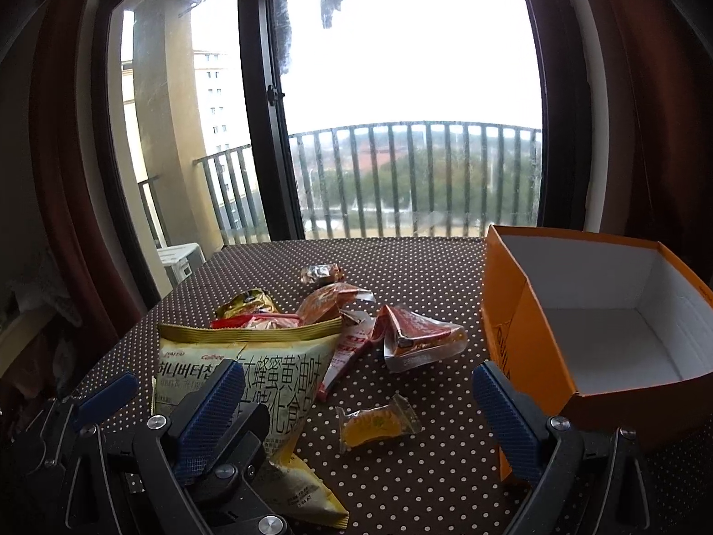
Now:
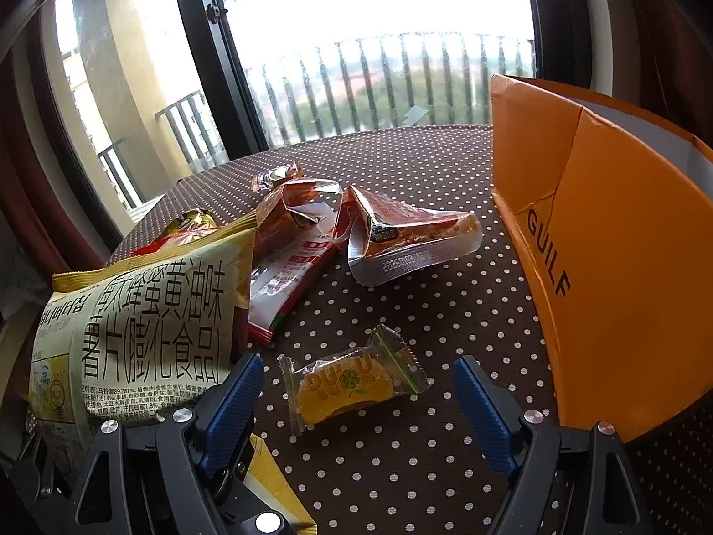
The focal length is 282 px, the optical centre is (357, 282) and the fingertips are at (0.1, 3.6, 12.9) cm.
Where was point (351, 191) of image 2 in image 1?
[384, 308]
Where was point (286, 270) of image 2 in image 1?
[336, 354]
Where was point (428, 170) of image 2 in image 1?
[437, 284]
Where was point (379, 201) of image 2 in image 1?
[402, 317]
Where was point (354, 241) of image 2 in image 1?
[387, 345]
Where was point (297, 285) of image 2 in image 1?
[344, 365]
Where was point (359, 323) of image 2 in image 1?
[382, 392]
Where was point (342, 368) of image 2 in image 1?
[374, 415]
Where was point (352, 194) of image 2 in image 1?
[385, 311]
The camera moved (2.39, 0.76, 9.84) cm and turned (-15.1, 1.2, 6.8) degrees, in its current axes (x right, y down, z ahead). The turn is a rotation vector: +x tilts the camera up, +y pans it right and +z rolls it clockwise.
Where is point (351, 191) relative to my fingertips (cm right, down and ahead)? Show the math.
Match in image 1: (384, 308)
Lens distortion: too large to triangulate
Estimated depth ≈ 16.2 cm
Right of the camera ≈ -0.4 cm
Down from the camera ≈ -5.4 cm
Offset = (right, down, depth) − fingertips = (-0.4, -5.4, 16.2) − (0.1, 3.6, 12.9) = (-0.5, -9.0, 3.3) cm
Is that point where the fingertips would close? no
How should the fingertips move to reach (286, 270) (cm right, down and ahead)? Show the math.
Match in image 1: (336, 354)
Lens distortion: small
With the camera's turn undone = (336, 354) rotated by (15.1, -1.2, -6.8) degrees = (335, 281)
Disparity in x = 335 − 286 = 49 px
Pixels from centre = 335 − 357 = -22 px
Depth = (focal length × move right − pixels from centre × move ahead) ÷ disparity = (282 × 2.39 − (-22) × 9.84) ÷ 49 = (673.98 − (-216.48)) ÷ 49 = 890.46 ÷ 49 = 18.2 cm
Right of the camera = (x − centre x) × depth ÷ focal length = (286 − 357) × 18.2 ÷ 282 = -4.6 cm
Down from the camera = (y − centre y) × depth ÷ focal length = (270 − 282) × 18.2 ÷ 282 = -0.8 cm
Offset = (right, down, depth) − fingertips = (-4.6, -0.8, 18.2) − (0.1, 3.6, 12.9) = (-4.7, -4.4, 5.3) cm
Is that point where the fingertips would close? no
